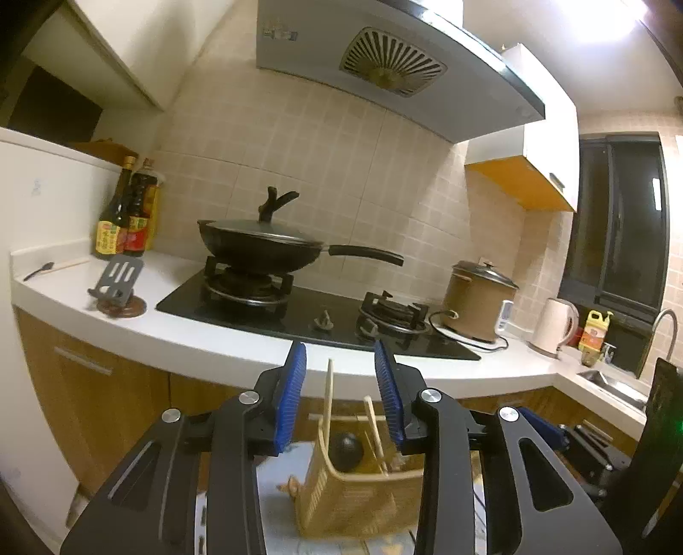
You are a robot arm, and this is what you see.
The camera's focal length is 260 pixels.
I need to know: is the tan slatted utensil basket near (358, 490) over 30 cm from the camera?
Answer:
No.
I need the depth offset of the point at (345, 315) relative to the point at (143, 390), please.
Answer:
35.1 cm.
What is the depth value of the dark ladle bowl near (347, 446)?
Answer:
20.0 cm.
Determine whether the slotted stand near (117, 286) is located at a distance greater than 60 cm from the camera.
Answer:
No.
